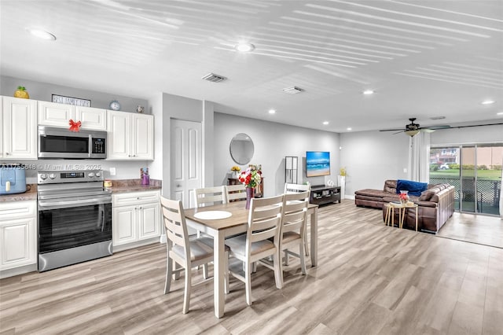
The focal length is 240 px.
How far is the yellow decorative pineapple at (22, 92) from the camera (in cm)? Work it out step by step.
Endpoints: (13, 94), (29, 94)
Physical span ≈ 19.6 cm
Span in the image = 29 - 13 = 16 px
Depth = focal length · physical span / span in the image = 240 · 19.6 / 16 = 294.0 cm
